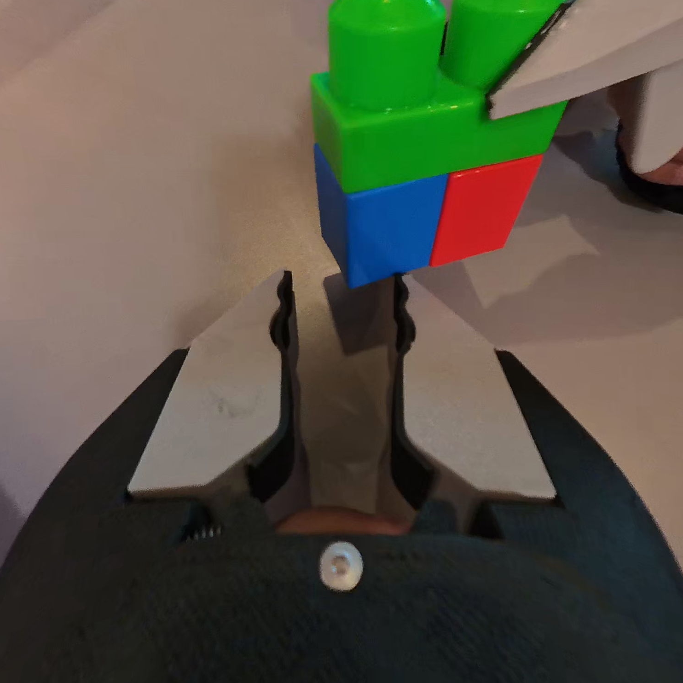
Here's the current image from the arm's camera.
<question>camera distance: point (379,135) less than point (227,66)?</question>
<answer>Yes</answer>
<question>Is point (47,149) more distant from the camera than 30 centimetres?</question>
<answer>No</answer>
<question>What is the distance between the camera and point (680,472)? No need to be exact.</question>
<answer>It's roughly 15 centimetres from the lens.</answer>
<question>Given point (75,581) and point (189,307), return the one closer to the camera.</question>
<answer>Pretty sure it's point (75,581).</answer>
